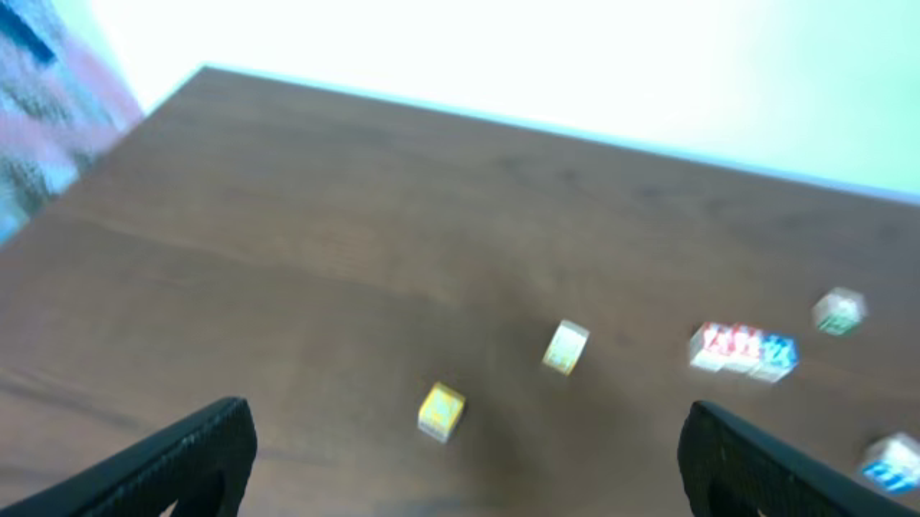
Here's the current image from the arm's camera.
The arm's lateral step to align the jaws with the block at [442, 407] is 0.02 metres to the left.
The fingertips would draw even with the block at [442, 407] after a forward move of 0.24 metres.
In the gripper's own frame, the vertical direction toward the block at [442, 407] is down.
